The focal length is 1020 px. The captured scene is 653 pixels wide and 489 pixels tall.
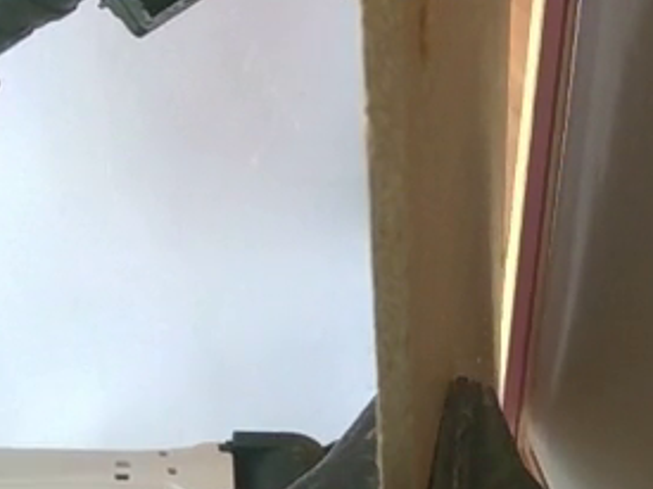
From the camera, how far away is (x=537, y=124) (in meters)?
0.438

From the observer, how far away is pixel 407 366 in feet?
0.317

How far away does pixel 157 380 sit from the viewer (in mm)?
988

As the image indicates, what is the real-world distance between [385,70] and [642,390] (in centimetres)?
28.3

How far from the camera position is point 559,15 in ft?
1.334

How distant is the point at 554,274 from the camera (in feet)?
1.420

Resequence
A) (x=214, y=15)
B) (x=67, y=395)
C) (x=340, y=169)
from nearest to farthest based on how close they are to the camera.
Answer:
1. (x=214, y=15)
2. (x=340, y=169)
3. (x=67, y=395)

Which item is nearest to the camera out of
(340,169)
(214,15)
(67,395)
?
(214,15)

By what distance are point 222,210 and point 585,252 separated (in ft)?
1.778

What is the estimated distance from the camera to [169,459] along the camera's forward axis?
64.4cm

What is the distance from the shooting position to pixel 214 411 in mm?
1013

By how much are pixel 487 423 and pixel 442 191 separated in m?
0.030

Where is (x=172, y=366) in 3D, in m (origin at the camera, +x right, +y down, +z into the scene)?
(-0.140, 0.115, 0.981)

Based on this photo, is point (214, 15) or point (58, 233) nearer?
point (214, 15)

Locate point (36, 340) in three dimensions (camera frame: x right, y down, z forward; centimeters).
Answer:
(-25.5, 8.7, 95.2)

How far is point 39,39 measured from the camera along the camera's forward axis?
81.2cm

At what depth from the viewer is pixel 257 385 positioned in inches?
39.47

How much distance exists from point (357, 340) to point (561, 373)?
0.564 m

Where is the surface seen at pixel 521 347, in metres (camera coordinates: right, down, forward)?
(0.092, 0.048, 0.470)

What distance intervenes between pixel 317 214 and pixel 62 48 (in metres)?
0.247

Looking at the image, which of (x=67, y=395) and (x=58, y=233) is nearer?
(x=58, y=233)

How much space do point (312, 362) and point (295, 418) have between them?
2.84 inches
